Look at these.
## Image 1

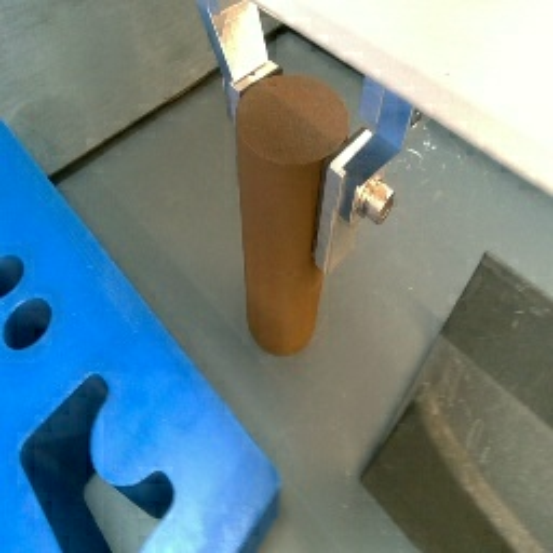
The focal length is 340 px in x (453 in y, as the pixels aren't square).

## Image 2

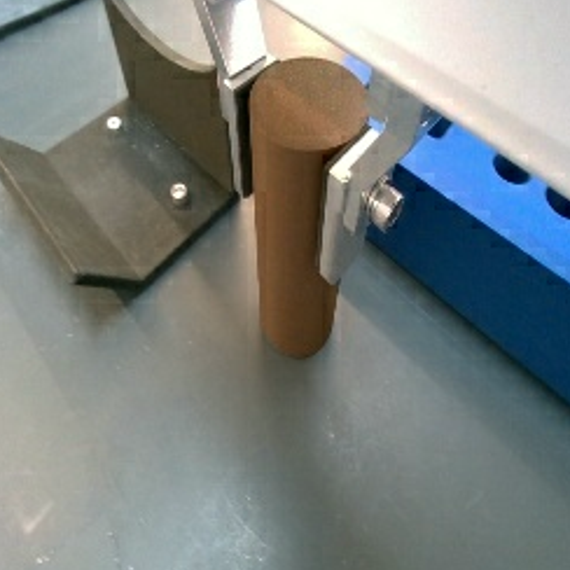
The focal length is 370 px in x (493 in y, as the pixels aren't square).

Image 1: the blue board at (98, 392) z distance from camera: 13.5cm
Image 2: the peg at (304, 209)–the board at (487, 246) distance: 9.8cm
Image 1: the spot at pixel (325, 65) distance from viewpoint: 32.7cm
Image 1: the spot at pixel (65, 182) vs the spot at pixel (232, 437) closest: the spot at pixel (232, 437)
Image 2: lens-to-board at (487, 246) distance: 17.1cm
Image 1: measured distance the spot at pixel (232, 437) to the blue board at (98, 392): 5.8cm
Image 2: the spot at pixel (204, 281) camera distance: 21.1cm
